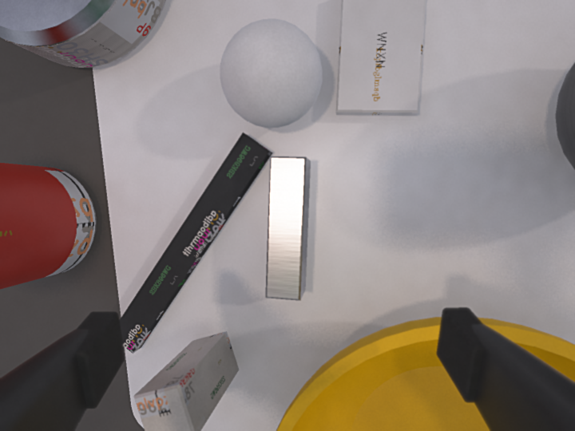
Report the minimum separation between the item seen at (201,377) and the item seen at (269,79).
approximately 9 cm
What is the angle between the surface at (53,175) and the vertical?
approximately 0°
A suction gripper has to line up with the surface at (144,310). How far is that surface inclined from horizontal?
approximately 0°
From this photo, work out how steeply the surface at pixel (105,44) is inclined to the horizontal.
approximately 90°
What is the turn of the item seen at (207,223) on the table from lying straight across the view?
approximately 55°
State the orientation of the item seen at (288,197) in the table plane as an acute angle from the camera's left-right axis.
approximately 88°
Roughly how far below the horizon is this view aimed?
approximately 80°
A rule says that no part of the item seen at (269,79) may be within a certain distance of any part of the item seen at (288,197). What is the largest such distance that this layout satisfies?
approximately 1 cm
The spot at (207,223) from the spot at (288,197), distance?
approximately 4 cm
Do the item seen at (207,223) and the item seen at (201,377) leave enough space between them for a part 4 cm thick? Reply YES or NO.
NO
